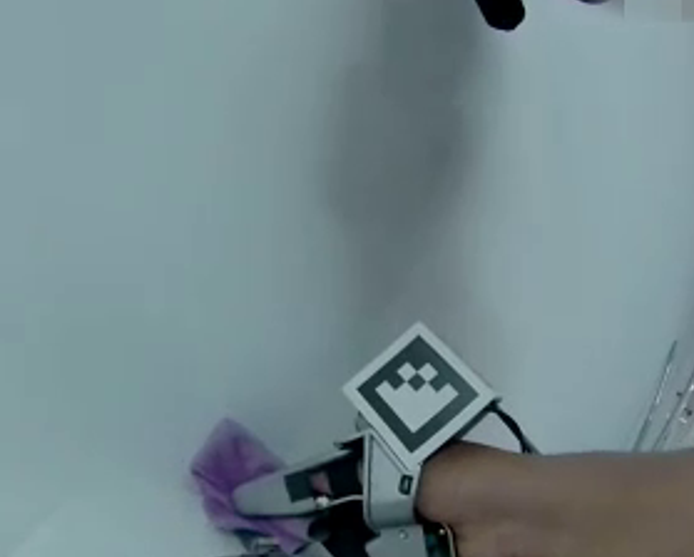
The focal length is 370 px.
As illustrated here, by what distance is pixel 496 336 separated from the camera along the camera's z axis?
0.468m

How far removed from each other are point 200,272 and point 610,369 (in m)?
0.854

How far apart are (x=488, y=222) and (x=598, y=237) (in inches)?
11.26

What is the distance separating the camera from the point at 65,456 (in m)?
0.211

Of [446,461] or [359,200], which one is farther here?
[359,200]

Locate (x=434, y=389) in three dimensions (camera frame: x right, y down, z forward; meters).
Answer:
(0.052, 0.062, 0.215)

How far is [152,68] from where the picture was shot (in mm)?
211

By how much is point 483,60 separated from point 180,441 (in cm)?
44.9

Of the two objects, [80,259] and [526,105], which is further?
[526,105]

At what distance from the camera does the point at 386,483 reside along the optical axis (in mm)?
186

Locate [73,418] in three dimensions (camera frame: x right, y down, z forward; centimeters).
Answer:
(-19.8, 9.5, 21.3)

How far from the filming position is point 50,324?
19.9 cm

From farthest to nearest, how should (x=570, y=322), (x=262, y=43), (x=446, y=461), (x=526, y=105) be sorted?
(x=570, y=322) → (x=526, y=105) → (x=262, y=43) → (x=446, y=461)

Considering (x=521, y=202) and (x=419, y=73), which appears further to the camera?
(x=521, y=202)

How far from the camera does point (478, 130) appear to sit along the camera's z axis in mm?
375

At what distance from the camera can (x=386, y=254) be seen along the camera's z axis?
0.344 m

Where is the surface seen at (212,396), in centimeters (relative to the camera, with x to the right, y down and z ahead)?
(-10.7, 9.3, 27.6)

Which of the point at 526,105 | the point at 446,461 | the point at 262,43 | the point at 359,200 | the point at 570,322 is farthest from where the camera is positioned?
the point at 570,322

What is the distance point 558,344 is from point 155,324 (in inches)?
22.71

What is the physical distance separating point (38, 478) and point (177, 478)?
0.119 metres

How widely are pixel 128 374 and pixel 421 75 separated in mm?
340

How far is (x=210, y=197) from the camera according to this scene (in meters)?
0.248

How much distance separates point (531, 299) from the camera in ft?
1.619
